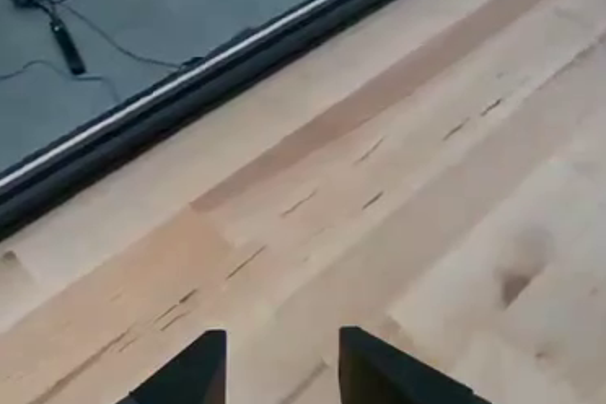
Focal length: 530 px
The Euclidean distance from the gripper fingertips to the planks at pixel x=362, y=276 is 0.214 m.
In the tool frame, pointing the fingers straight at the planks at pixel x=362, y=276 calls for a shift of 0.064 m to the right and 0.058 m down.
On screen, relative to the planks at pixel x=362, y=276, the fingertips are lower.
